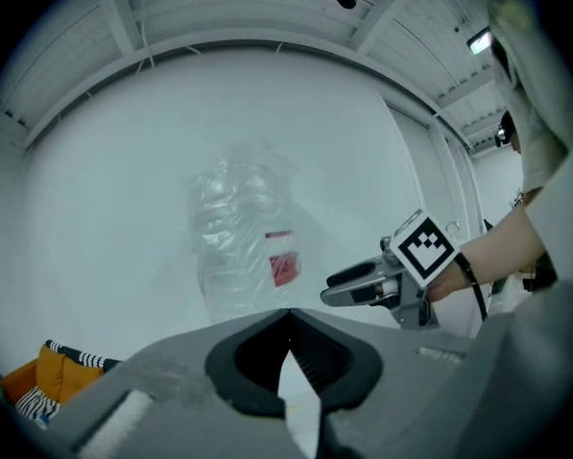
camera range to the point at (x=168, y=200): 53.2 cm.
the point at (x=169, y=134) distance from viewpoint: 55.7 cm.
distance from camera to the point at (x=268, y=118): 69.1 cm.
